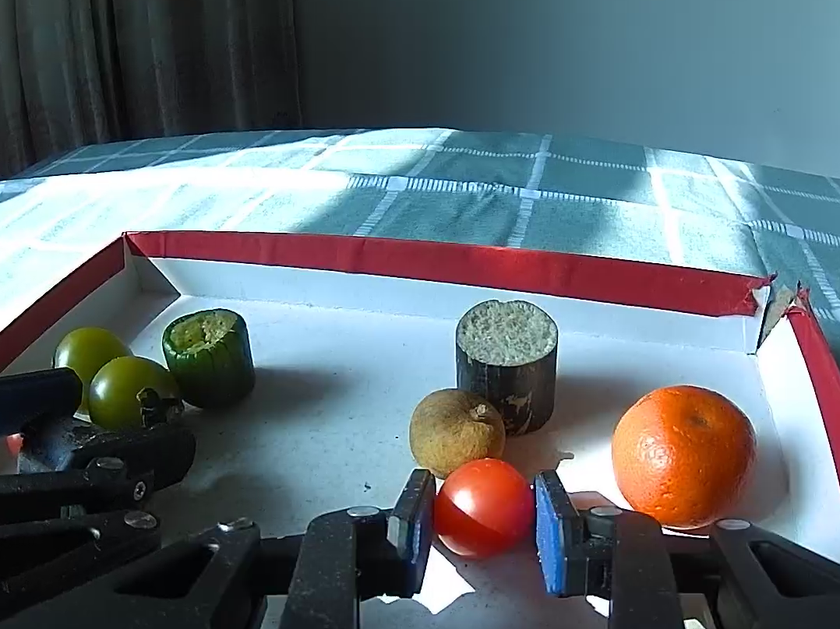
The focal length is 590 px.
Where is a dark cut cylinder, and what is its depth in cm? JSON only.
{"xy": [507, 366], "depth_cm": 17.4}
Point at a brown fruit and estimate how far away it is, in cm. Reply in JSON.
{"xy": [457, 432], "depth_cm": 16.7}
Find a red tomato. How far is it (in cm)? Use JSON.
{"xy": [484, 506], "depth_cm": 12.9}
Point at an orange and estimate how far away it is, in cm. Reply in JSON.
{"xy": [682, 454], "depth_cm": 15.0}
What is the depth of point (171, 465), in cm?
15.5
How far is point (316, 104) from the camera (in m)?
1.182
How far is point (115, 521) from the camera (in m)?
0.096
